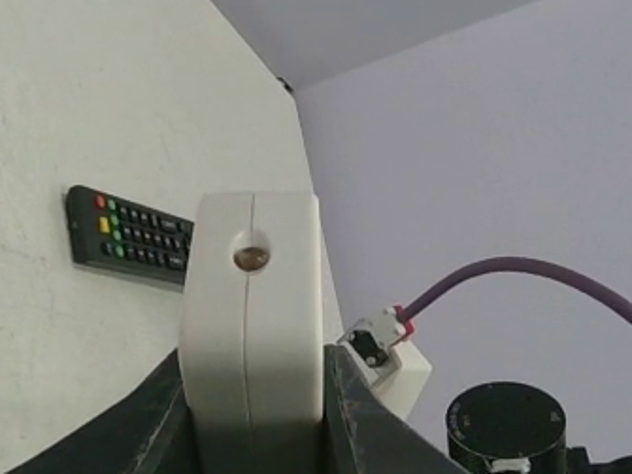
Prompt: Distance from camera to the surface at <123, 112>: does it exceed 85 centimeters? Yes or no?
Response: no

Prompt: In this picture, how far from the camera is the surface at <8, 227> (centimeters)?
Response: 37.5 centimeters

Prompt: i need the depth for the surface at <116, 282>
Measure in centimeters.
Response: 45.6 centimeters

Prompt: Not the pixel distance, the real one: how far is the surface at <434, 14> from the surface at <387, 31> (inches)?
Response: 2.5 inches

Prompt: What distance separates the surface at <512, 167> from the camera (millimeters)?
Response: 937 millimeters

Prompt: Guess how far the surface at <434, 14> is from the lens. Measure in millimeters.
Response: 973 millimeters

